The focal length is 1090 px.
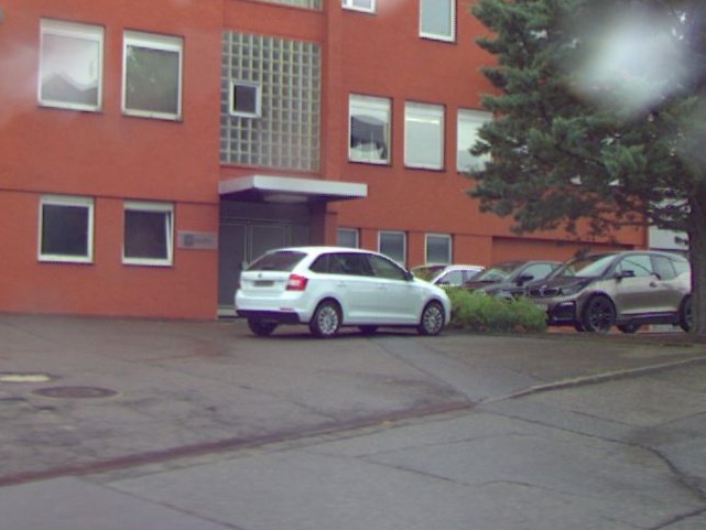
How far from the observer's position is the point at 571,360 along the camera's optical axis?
42.5ft

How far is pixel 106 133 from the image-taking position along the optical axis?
69.0ft

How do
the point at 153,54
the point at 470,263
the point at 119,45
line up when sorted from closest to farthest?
the point at 119,45, the point at 153,54, the point at 470,263

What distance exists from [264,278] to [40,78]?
10020 millimetres

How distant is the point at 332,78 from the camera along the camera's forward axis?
24.1 metres

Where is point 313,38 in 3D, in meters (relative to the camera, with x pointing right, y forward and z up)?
(-0.91, 24.05, 4.78)

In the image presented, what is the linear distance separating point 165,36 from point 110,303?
5374mm

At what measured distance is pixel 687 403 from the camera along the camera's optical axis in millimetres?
10223

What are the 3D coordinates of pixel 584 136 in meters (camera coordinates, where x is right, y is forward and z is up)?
(3.08, 15.57, 1.69)

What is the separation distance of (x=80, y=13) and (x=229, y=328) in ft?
23.1

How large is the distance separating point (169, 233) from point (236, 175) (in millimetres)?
1754

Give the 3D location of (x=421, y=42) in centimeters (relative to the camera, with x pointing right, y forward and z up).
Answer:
(172, 2932, 565)

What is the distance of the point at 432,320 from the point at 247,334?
3895mm

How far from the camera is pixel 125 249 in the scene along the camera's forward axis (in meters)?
21.2

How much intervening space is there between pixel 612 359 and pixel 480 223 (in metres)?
17.2

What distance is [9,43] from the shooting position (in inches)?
784

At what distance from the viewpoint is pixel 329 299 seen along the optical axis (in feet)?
57.5

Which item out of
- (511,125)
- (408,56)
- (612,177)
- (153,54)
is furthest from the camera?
(408,56)

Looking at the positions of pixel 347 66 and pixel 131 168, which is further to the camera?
pixel 347 66

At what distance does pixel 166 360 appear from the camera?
1183 cm

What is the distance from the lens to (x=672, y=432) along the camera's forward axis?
866 cm

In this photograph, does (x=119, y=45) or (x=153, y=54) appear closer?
(x=119, y=45)

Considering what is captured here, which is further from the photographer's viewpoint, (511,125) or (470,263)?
(470,263)
